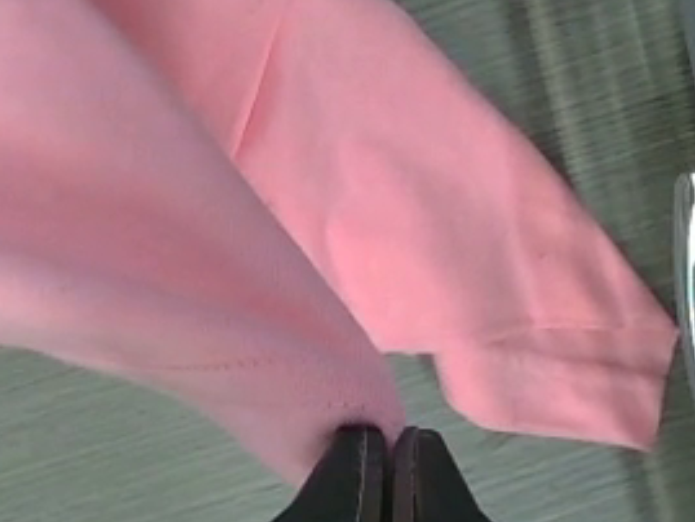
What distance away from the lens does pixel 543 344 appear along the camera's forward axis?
294mm

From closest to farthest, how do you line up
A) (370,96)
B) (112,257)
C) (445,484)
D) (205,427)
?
(445,484), (112,257), (370,96), (205,427)

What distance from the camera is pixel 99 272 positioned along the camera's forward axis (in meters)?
0.19

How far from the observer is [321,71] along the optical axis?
0.901 ft

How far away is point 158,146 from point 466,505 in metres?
0.12

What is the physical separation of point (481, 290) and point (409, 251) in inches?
0.93

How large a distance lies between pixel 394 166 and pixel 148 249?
0.322 feet

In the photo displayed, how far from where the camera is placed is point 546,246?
0.941 feet

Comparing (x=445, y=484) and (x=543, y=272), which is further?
(x=543, y=272)

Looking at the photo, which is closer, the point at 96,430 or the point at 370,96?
the point at 370,96

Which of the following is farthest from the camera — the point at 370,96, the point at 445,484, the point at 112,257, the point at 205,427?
the point at 205,427

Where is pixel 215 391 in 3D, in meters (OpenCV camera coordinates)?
(-0.022, 0.022, 0.168)

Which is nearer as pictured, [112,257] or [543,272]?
[112,257]

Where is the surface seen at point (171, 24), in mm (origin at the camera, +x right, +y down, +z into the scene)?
(-46, -62, 274)

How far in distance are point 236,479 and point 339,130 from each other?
0.11 m

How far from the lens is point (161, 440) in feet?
1.01

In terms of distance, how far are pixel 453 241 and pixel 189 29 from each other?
90mm

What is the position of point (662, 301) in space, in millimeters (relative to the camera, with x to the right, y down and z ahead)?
(94, 12, 297)

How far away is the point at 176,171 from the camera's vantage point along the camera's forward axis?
0.20 meters

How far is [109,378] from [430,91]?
12.7cm

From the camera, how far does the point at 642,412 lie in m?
0.30

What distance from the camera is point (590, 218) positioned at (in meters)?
0.29

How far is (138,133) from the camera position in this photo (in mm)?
210
